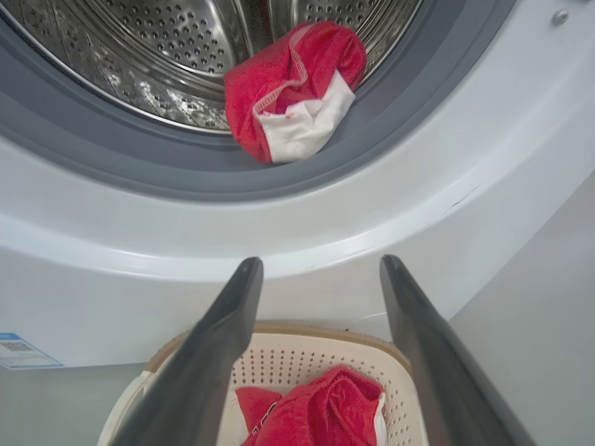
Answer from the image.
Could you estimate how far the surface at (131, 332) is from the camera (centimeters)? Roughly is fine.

From the lens, the surface at (131, 332) is about 33 centimeters away.

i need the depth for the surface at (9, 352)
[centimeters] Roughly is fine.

Measured from the camera, the surface at (9, 352) is 35 centimeters away.

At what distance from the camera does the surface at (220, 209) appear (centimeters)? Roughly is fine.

Along the camera's viewing axis, the surface at (220, 209) is 24 centimeters out.

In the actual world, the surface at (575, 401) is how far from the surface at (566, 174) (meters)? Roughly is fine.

The surface at (575, 401) and the surface at (566, 174) sit about 0.42 meters from each other.

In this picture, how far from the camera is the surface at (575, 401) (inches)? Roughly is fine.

Looking through the camera, the surface at (575, 401) is about 16 inches away.

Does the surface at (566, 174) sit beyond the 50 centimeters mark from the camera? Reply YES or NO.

NO

